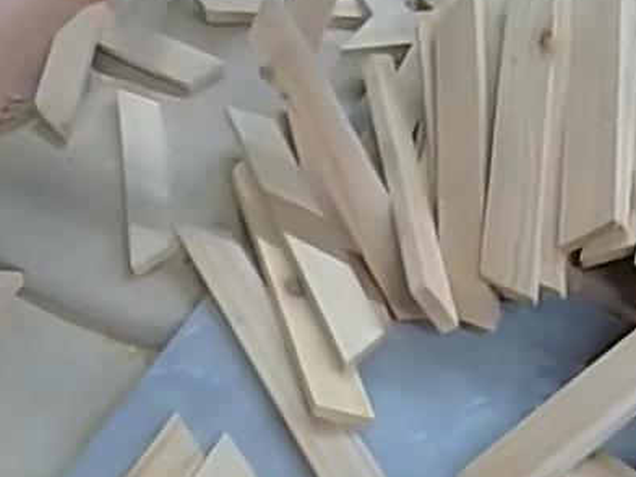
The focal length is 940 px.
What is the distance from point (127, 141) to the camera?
1.841 feet

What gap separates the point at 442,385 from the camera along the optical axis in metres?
0.458

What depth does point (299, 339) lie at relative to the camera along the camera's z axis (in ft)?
1.485

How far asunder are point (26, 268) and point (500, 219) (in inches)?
10.12

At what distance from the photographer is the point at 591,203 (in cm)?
44.0

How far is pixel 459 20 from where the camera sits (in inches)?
19.95

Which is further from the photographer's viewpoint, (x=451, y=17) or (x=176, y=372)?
(x=451, y=17)

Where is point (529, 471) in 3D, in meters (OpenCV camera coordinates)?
(0.090, 0.099, 0.408)

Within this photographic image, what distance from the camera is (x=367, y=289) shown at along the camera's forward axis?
18.57 inches

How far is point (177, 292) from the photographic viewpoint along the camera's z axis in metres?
0.503

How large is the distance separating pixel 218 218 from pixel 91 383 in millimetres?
117

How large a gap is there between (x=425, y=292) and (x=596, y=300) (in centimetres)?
10.0

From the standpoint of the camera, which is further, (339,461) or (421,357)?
(421,357)

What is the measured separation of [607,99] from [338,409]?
0.649 ft

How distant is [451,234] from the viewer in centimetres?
46.8

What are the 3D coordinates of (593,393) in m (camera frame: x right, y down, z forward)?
(0.117, 0.066, 0.409)

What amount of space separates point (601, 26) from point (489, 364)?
0.180m

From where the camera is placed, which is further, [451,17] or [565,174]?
[451,17]

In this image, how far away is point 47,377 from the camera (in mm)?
476

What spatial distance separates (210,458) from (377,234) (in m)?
0.136

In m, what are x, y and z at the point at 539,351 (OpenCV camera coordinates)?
(0.108, 0.055, 0.467)
